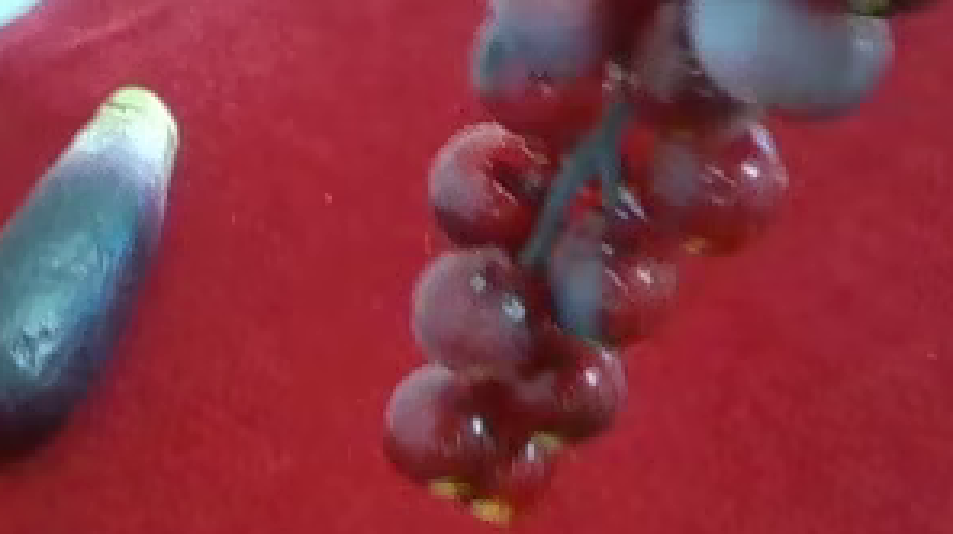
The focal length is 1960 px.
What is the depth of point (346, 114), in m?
0.65
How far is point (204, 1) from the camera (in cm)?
69.0
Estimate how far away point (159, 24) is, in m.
0.68
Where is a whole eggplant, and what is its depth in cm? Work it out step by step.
Position in the image: (49, 287)
Edges: (6, 226), (126, 313)
Span in the image = √((126 − 6)² + (313 − 226)²) = 148 px
True span ≈ 4.1 cm
Distance from the camera = focal length × true span / span in the image = 1960 × 4.1 / 148 = 54.3 cm
